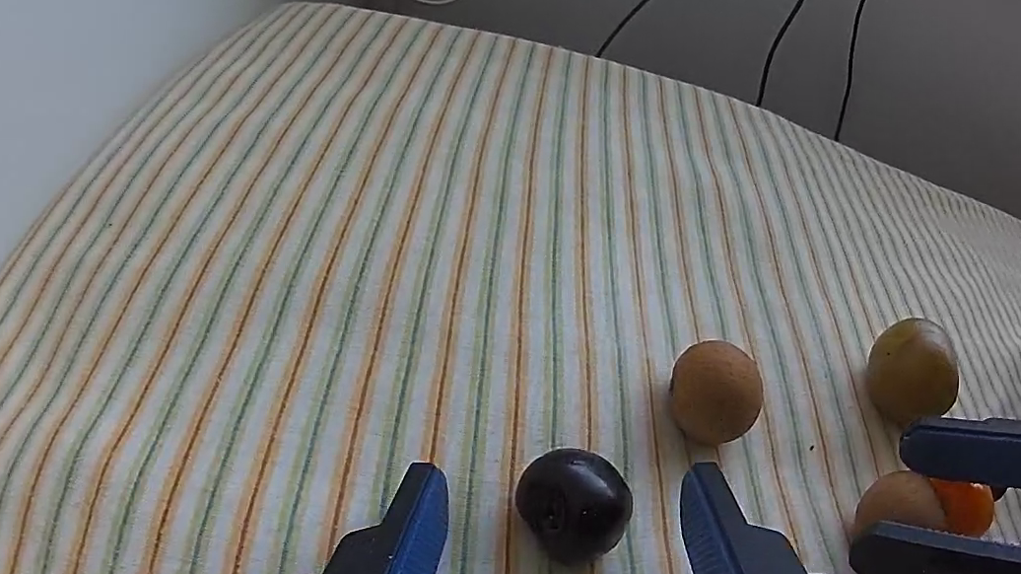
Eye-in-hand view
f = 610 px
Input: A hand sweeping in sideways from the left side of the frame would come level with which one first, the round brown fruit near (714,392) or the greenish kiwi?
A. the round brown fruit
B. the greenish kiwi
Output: A
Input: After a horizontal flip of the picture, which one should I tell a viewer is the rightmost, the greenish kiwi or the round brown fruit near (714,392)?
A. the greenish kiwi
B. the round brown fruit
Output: B
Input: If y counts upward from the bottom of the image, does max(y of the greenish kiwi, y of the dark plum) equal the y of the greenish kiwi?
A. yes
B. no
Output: A
